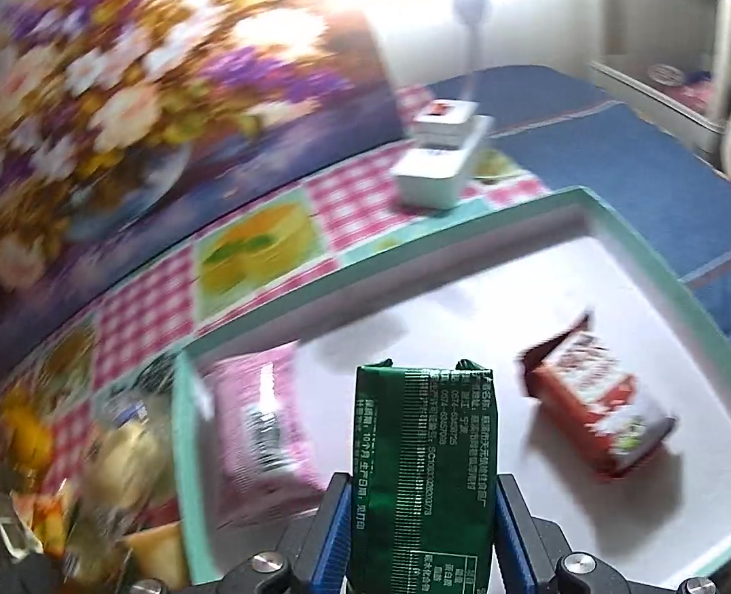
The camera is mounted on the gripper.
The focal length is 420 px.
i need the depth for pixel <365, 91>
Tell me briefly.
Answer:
37.5 cm, roughly.
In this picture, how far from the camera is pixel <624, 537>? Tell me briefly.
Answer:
Estimated at 14.0 cm.
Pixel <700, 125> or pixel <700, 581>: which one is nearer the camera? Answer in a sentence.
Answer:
Pixel <700, 581> is in front.
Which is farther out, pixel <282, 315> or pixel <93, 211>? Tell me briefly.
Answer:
Farther: pixel <93, 211>
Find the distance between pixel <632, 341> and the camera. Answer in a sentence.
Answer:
I'd estimate 20.1 cm.
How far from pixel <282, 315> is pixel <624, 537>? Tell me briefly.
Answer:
Best guess: 23.1 cm.
